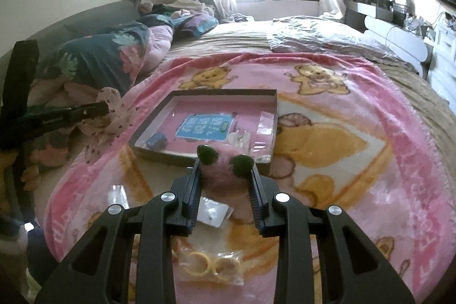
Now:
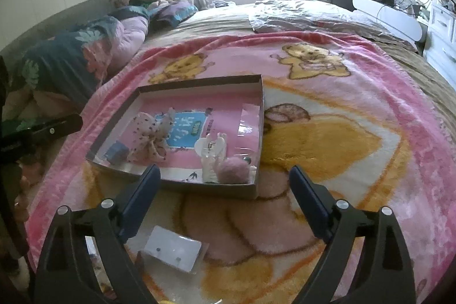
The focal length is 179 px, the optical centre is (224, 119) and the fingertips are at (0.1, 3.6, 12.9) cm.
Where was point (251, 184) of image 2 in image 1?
[267, 167]
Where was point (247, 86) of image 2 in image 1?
[265, 98]
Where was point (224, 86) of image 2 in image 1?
[246, 96]
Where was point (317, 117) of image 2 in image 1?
[317, 124]
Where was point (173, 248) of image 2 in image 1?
[207, 210]
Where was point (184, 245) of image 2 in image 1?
[215, 208]
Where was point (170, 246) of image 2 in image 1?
[204, 208]
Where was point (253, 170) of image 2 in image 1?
[267, 157]
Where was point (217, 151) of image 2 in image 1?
[244, 142]
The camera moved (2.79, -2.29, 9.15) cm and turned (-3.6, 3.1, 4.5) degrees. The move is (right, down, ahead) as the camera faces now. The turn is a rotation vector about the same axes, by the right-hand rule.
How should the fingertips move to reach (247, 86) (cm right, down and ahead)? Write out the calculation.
In image 1: (265, 98)
Lens distortion: small
Corrected for the turn = (265, 98) rotated by (3.6, -3.1, -4.5) degrees = (253, 84)
Disparity in x = 253 − 247 = 6 px, too small to triangulate
Estimated depth ≈ 34.5 cm
Right of the camera ≈ 4.6 cm
Down from the camera ≈ -6.5 cm
Offset = (right, down, depth) − fingertips = (4.6, -6.5, 34.5) − (0.1, 3.6, 12.9) = (4.5, -10.1, 21.6) cm
If I closed now, would that point be between the fingertips? no
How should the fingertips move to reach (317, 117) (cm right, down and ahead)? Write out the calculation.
In image 1: (317, 124)
Lens distortion: too large to triangulate
Estimated depth ≈ 27.0 cm
Right of the camera ≈ 15.6 cm
Down from the camera ≈ -0.4 cm
Offset = (right, down, depth) − fingertips = (15.6, -0.4, 27.0) − (0.1, 3.6, 12.9) = (15.5, -4.0, 14.1) cm
If I closed now, would that point be between the fingertips? no
